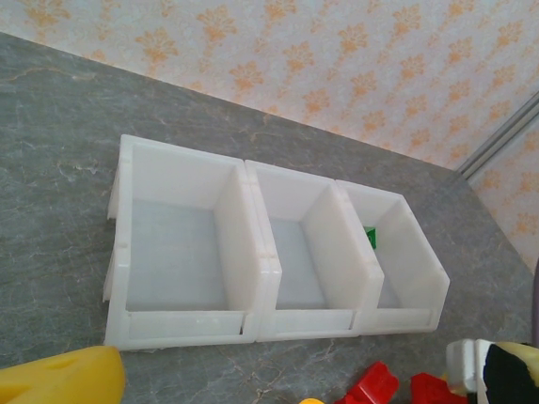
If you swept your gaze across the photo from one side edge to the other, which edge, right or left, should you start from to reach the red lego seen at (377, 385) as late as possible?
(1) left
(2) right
1
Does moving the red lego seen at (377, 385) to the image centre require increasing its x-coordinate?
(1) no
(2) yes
1
